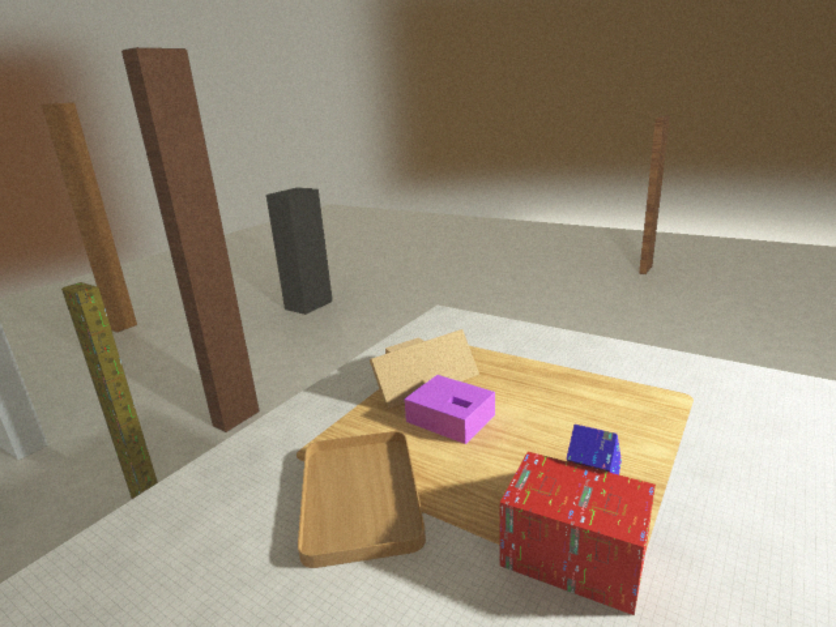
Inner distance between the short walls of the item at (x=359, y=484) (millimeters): 193
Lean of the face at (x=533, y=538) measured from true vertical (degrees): 0
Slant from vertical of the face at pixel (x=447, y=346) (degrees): 33
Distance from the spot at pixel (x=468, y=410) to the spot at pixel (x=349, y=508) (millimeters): 205
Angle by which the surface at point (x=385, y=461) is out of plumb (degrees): 90
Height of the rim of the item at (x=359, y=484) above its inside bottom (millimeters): 16
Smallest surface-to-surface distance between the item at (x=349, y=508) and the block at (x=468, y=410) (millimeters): 42
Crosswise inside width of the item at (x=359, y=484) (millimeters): 130
